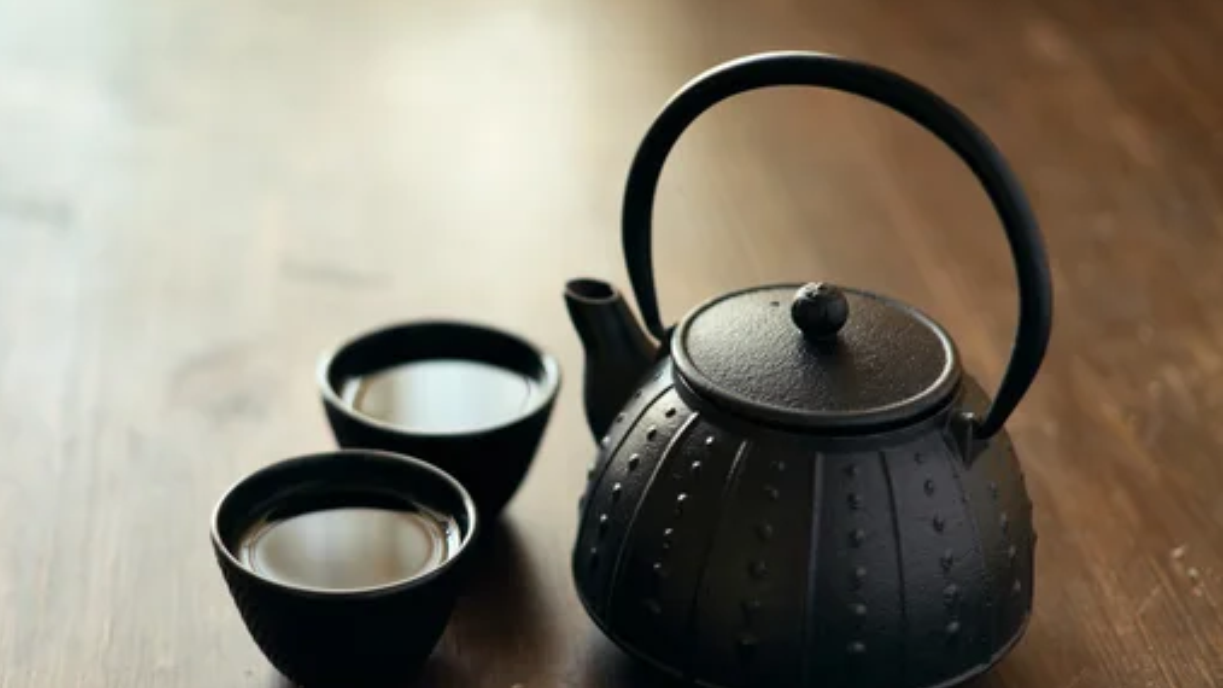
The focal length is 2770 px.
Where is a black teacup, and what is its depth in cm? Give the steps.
Pixel: (346, 563)
Endpoints: (223, 573), (466, 554)
Size in the image = sqrt((466 - 223)^2 + (573 - 554)^2) = 244 px
Actual size: about 7.2 cm
Depth = focal length * actual size / size in the image = 2770 * 7.2 / 244 = 81.7 cm
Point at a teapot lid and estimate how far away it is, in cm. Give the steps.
Pixel: (816, 358)
Endpoints: (671, 346), (958, 370)
Size in the image = sqrt((958 - 671)^2 + (370 - 346)^2) = 288 px
Actual size: about 8.2 cm
Depth = focal length * actual size / size in the image = 2770 * 8.2 / 288 = 78.9 cm
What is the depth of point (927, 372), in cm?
78.0
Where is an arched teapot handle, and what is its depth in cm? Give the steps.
Pixel: (900, 102)
Endpoints: (659, 117), (1050, 276)
Size in the image = sqrt((1050 - 659)^2 + (276 - 117)^2) = 422 px
Actual size: about 11.6 cm
Depth = focal length * actual size / size in the image = 2770 * 11.6 / 422 = 76.1 cm
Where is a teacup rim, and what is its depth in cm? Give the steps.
Pixel: (389, 488)
Endpoints: (208, 529), (481, 525)
Size in the image = sqrt((481 - 208)^2 + (529 - 525)^2) = 273 px
Actual size: about 7.9 cm
Depth = focal length * actual size / size in the image = 2770 * 7.9 / 273 = 80.2 cm
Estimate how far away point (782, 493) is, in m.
0.766
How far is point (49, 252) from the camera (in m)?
1.082
